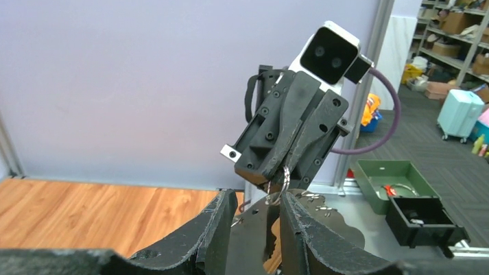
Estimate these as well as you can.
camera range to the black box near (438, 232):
72.5 cm.
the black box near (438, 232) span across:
16.4 cm.
